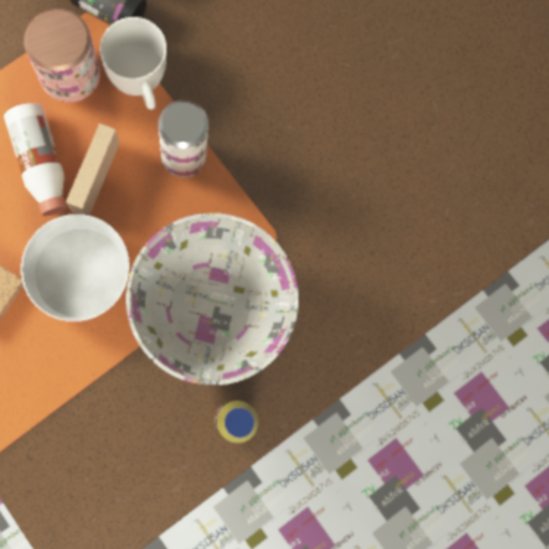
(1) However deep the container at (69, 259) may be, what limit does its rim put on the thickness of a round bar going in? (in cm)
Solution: 12
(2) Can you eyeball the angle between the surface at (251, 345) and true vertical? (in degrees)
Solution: 30
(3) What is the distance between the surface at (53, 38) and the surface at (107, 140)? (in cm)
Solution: 13
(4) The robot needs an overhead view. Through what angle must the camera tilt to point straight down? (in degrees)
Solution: 10
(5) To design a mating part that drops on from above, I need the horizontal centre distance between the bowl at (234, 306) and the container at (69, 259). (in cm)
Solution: 16
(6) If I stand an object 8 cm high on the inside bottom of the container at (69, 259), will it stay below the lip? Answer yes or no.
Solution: No
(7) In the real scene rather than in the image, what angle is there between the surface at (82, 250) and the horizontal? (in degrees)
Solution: 0
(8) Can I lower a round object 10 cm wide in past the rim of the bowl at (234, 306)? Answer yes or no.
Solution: Yes
